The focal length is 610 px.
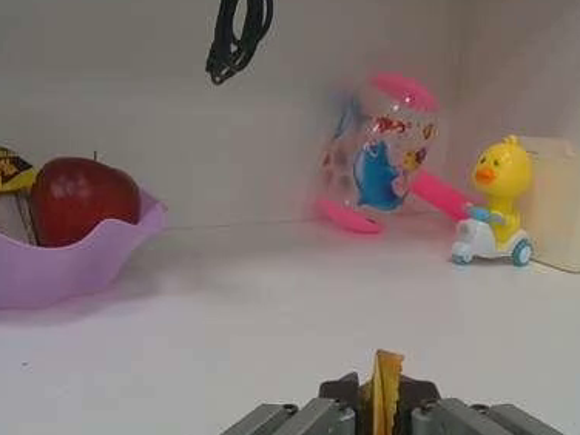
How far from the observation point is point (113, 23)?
55.0 centimetres

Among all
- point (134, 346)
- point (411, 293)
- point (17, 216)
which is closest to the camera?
point (134, 346)

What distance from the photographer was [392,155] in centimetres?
63.6

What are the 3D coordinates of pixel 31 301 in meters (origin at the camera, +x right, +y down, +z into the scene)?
(-0.159, 0.053, 0.386)

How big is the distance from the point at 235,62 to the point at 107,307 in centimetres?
17.8

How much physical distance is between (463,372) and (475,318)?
0.321 feet

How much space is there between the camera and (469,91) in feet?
2.582

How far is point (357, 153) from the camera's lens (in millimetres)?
654

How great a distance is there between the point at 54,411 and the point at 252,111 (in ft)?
1.377

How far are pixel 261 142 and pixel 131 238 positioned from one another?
0.282 m

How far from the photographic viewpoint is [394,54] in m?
0.730

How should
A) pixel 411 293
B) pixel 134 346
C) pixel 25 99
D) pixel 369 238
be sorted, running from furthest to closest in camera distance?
pixel 369 238, pixel 25 99, pixel 411 293, pixel 134 346

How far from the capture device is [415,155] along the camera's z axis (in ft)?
2.135

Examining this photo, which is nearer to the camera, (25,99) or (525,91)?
(25,99)

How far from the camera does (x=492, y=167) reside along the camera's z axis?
0.564m

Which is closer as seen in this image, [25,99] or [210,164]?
[25,99]

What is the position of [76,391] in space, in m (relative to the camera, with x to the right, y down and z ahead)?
(-0.103, 0.085, 0.299)

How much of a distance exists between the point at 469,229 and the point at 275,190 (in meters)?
0.222

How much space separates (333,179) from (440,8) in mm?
265

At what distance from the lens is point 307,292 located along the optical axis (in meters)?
0.463

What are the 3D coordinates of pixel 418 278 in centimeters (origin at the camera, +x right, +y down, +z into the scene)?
(11.3, 5.3, 51.6)

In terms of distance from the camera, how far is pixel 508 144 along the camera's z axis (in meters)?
0.572
